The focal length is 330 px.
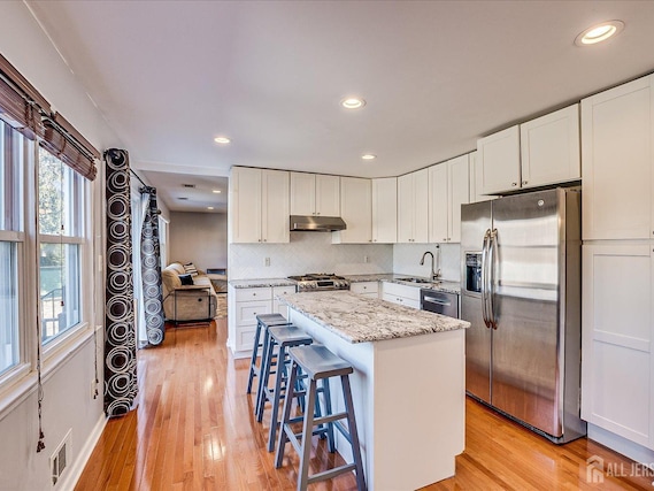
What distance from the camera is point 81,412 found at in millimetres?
2182

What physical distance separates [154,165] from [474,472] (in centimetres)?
451

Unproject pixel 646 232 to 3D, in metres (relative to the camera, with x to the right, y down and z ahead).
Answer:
(1.93, -0.08, 1.92)

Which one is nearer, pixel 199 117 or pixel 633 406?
pixel 633 406

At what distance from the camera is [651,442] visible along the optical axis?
74.9 inches

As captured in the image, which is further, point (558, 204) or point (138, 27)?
point (558, 204)

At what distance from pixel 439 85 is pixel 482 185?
1.25 metres

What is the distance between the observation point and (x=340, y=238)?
491 cm

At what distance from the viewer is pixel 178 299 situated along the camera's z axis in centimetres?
594

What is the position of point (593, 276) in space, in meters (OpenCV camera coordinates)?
(1.83, 0.21, 2.20)

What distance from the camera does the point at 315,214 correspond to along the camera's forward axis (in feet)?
15.4

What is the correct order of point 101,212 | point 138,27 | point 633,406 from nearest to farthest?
point 138,27, point 633,406, point 101,212

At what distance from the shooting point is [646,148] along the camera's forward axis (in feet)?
6.33

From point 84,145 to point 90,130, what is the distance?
37cm

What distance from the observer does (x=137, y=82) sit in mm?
2143

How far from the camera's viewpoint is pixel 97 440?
7.88 feet

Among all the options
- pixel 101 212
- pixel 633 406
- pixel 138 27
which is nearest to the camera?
pixel 138 27

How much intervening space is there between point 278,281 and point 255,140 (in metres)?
1.94

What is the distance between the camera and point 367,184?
502cm

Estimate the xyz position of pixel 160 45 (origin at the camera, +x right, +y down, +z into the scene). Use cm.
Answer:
(-85, -102, 173)

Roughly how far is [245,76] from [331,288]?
282 cm

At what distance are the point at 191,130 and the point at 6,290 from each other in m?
2.00
